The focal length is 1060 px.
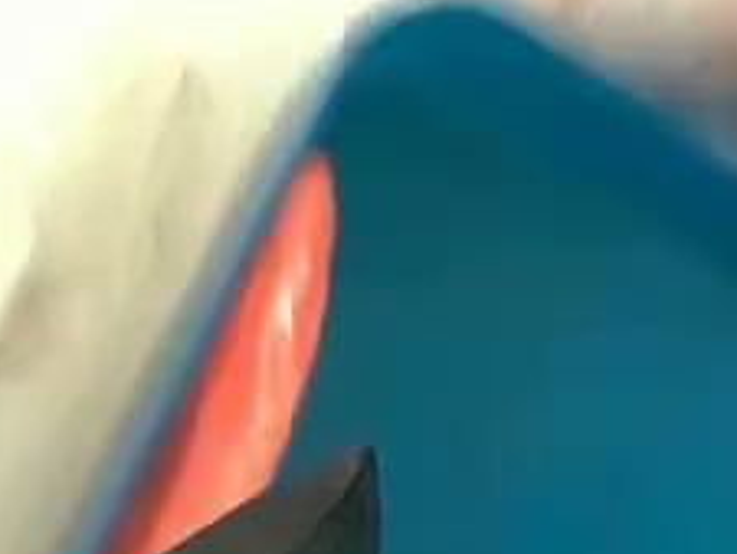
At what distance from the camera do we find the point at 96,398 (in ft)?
0.73

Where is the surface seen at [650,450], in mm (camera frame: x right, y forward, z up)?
(70, 256, -43)

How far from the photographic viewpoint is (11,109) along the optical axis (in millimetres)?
208

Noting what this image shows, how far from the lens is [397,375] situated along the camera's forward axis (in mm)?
238

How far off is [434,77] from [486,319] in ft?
0.18

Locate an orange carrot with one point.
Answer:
(257, 368)

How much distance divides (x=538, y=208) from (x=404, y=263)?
1.29 inches

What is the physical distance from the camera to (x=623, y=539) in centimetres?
26.0

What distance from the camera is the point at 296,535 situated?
3.27 inches

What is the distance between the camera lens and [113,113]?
0.21 m

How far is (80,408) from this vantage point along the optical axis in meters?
0.22

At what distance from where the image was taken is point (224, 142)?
0.715 feet

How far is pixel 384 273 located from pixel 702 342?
3.26 inches

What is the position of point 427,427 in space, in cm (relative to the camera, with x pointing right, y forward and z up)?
(1.4, 24.2, -3.4)
